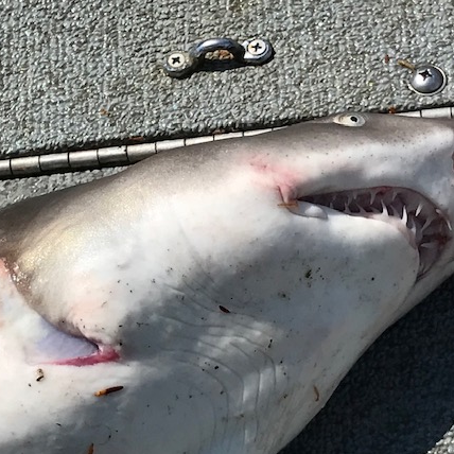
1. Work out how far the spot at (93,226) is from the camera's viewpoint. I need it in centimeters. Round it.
44
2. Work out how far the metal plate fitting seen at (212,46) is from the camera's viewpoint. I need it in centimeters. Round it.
58
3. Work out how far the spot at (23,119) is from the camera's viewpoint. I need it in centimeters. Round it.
60
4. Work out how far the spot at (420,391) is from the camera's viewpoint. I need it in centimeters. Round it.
50
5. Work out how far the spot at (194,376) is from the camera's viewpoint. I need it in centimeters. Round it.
44
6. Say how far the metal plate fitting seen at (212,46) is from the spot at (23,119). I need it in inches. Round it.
4
